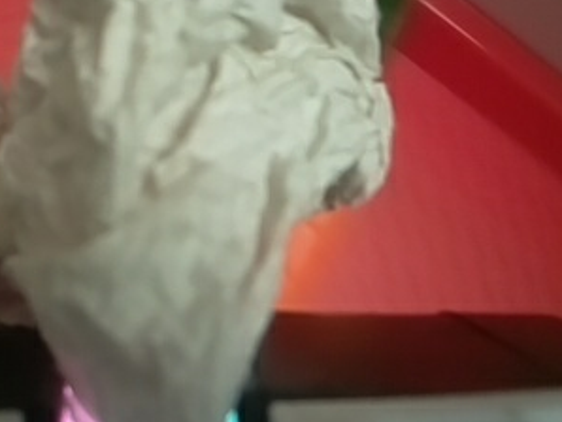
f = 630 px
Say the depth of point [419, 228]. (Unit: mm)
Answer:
208
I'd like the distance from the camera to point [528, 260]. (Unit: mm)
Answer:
224
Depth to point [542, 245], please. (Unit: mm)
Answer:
226
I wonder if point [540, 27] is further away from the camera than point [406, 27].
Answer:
yes
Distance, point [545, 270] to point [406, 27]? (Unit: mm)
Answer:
93
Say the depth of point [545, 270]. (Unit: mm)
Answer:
226
